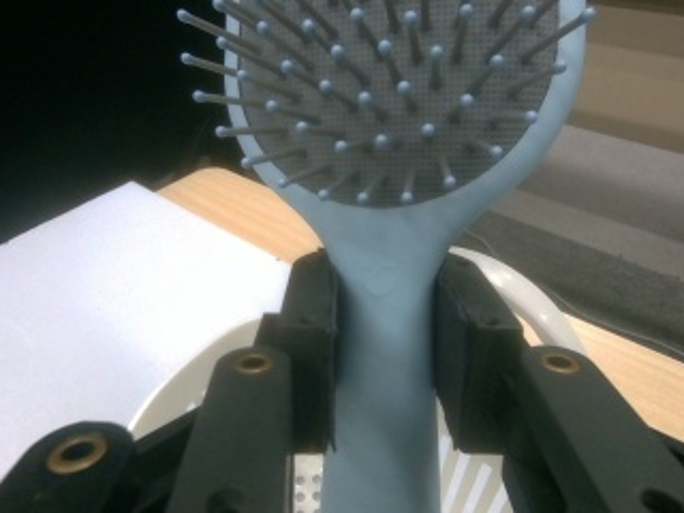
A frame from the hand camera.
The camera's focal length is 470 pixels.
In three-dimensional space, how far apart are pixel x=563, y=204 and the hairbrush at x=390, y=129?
187.8 cm.

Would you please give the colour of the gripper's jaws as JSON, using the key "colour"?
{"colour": "black"}

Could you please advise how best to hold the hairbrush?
Please grip it firmly by the smooth handle and keep clear of the bristles.

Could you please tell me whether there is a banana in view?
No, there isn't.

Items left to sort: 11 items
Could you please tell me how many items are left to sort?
There are 11 items left to sort.

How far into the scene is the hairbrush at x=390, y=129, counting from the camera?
8.5 cm.

